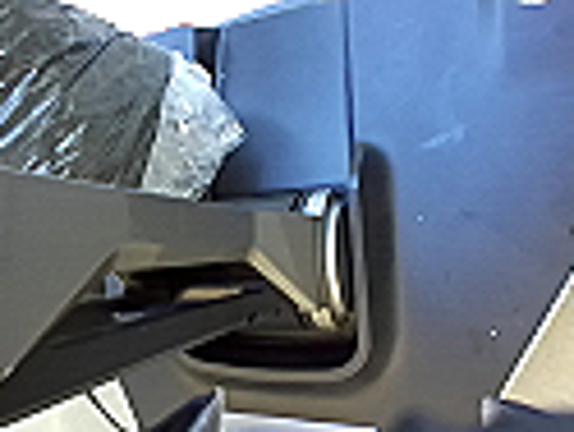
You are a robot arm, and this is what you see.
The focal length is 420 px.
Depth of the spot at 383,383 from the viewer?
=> approx. 14.7 in
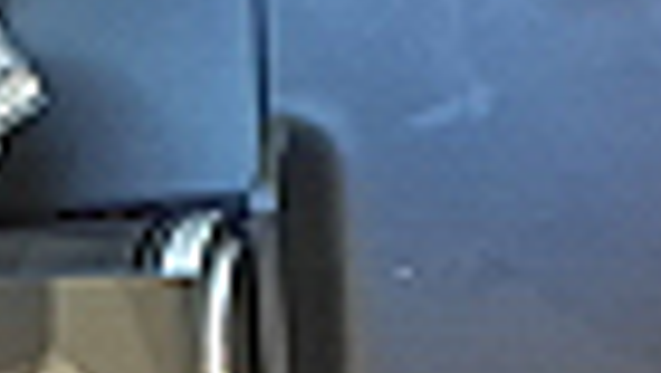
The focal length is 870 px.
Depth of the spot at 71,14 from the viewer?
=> approx. 19.8 in
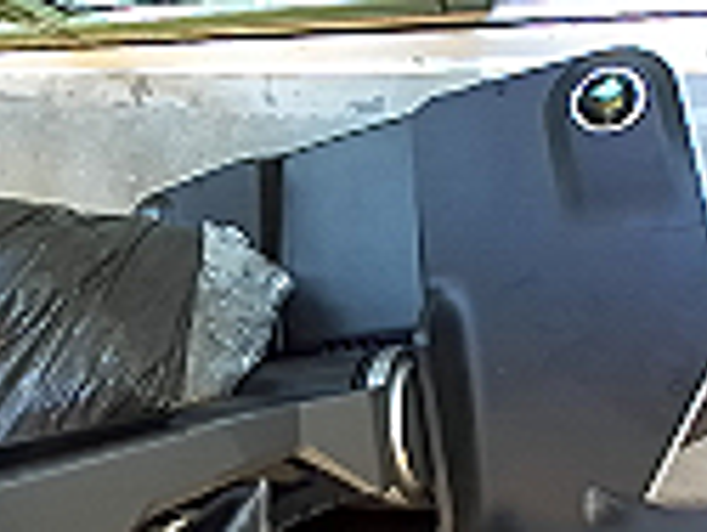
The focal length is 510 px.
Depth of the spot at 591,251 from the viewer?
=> approx. 15.9 in
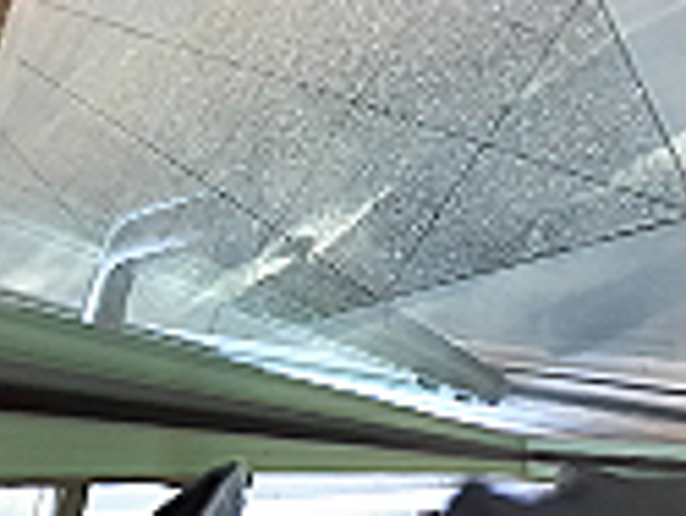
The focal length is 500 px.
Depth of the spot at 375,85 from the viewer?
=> approx. 52.2 in
